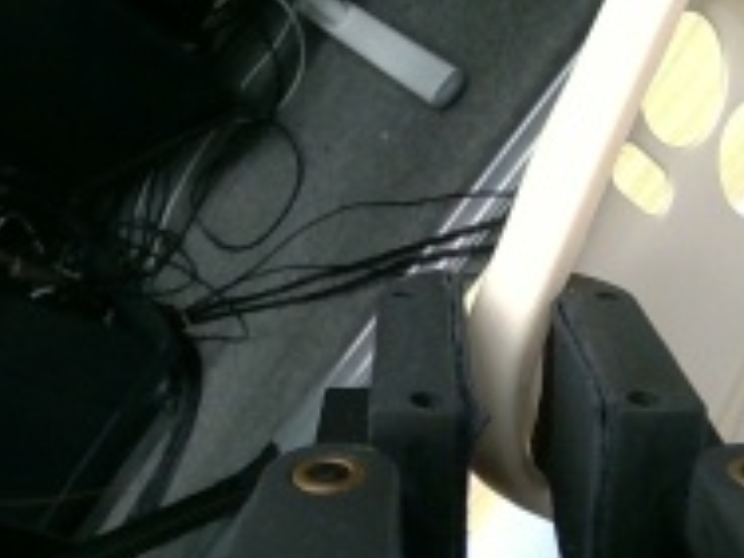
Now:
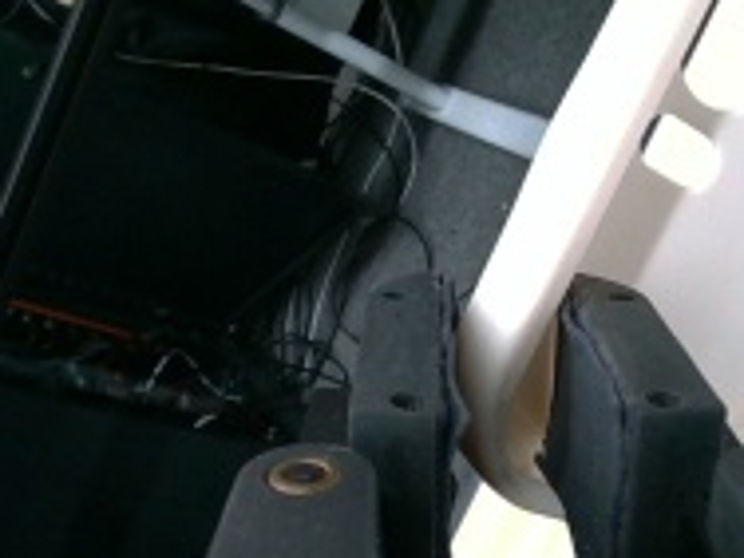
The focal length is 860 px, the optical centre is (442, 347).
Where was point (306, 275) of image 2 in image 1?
[167, 162]
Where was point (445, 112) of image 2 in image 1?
[340, 28]
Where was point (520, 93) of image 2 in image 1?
[419, 26]
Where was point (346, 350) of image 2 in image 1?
[199, 246]
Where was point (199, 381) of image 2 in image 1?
[35, 249]
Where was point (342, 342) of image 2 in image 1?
[196, 237]
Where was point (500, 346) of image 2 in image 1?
moved
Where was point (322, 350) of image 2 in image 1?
[173, 241]
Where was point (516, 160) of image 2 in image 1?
[404, 93]
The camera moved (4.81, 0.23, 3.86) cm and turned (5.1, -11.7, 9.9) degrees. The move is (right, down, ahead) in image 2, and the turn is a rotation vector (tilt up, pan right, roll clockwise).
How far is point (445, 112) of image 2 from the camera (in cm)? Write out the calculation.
Same point in image 1: (340, 28)
Lens distortion: small
Without the rotation = (340, 28) rotated by (-5.1, 11.7, -9.9) degrees = (471, 121)
Parallax in x = 471 - 445 = 26 px
Pixels from centre = 471 - 442 = 29 px
Depth = (focal length * move right - pixels from centre * move ahead) / parallax = (860 * 4.81 - 29 * 3.86) / 26 = (4136.6 - 111.94) / 26 = 4024.66 / 26 = 154.8 cm
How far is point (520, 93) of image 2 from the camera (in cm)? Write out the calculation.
Same point in image 1: (419, 26)
Lens distortion: small
Without the rotation = (419, 26) rotated by (-5.1, 11.7, -9.9) degrees = (546, 101)
Parallax in x = 546 - 520 = 26 px
Pixels from centre = 546 - 442 = 104 px
Depth = (focal length * move right - pixels from centre * move ahead) / parallax = (860 * 4.81 - 104 * 3.86) / 26 = (4136.6 - 401.44) / 26 = 3735.16 / 26 = 143.7 cm
